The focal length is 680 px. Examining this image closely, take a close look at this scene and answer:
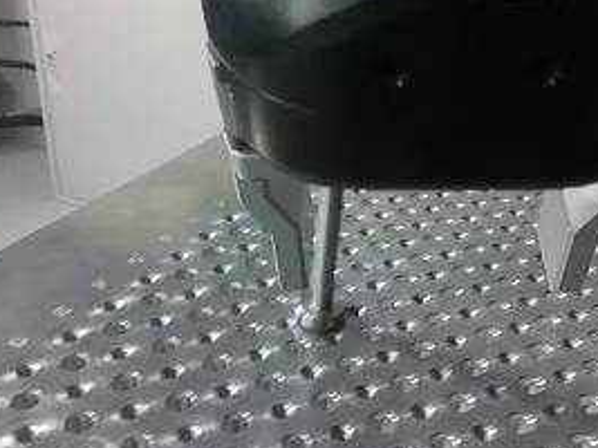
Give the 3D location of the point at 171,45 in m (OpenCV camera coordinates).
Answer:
(-0.261, -0.368, 1.450)

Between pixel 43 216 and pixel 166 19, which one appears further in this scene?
pixel 43 216

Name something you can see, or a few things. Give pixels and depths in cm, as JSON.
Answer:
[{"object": "worktop", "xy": [592, 404], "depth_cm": 21.9}]

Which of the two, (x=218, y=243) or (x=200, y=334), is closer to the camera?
(x=200, y=334)

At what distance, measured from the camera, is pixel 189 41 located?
1426mm

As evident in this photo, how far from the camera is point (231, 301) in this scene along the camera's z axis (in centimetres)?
26.4

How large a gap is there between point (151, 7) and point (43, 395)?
1.327 m

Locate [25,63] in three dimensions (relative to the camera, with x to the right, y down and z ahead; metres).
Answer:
(-0.731, -0.432, 1.943)

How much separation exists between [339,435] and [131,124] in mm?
1464

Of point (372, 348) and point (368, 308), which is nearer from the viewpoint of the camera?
point (372, 348)

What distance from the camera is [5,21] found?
1.896 meters

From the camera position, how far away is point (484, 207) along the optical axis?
0.347 m

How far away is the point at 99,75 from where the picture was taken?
5.141ft

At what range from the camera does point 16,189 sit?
73.00 inches

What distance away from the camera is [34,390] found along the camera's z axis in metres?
0.220

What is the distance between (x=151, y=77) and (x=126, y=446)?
1385mm

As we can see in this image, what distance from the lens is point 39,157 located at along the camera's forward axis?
202.4 centimetres

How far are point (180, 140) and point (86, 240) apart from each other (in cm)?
127.2
